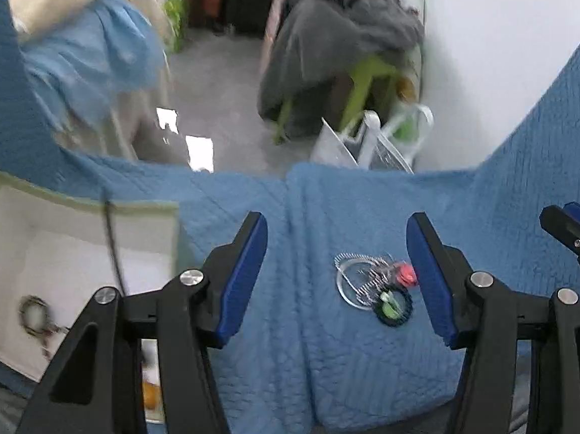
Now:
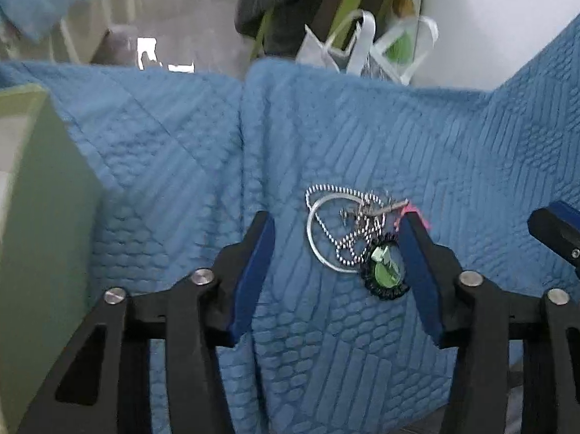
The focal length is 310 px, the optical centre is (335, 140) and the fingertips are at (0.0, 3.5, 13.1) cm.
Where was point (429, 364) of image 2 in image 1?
[426, 371]
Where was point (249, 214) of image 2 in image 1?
[300, 275]
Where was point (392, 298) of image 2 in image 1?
[396, 326]
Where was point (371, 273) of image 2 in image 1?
[381, 309]
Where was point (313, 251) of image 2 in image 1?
[342, 296]
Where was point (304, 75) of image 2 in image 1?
[328, 175]
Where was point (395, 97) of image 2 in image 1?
[396, 184]
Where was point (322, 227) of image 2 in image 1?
[347, 281]
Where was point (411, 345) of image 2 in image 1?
[412, 357]
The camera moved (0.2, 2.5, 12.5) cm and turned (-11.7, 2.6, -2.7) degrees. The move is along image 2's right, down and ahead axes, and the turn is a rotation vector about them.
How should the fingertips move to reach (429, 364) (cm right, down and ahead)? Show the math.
Same point in image 1: (426, 371)
Lens distortion: too large to triangulate
Depth ≈ 18.9 cm
Right of the camera ≈ 7.4 cm
Down from the camera ≈ 17.7 cm
From the fingertips = (right, down, depth) - fingertips = (7.4, 17.7, 18.9) - (0.0, 3.5, 13.1) = (7.4, 14.2, 5.8) cm
Would the fingertips close on that exact spot? no
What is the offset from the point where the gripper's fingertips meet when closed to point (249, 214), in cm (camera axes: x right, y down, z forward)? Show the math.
Same point in image 1: (300, 275)
Lens distortion: small
Without the rotation = (300, 275) rotated by (11.7, -2.6, 2.7) degrees = (284, 204)
Parallax in x = 284 - 249 = 35 px
Pixels from centre = 284 - 335 = -51 px
Depth = (focal length × move right - pixels from centre × move ahead) / parallax = (310 × 0.2 - (-51) × 12.5) / 35 = (62 - (-637.5)) / 35 = 699.5 / 35 = 20.0 cm
Right of the camera ≈ -5.9 cm
Down from the camera ≈ 5.0 cm
From the fingertips = (right, down, depth) - fingertips = (-5.9, 5.0, 20.0) - (0.0, 3.5, 13.1) = (-5.9, 1.5, 6.9) cm
Would the fingertips close on that exact spot? no
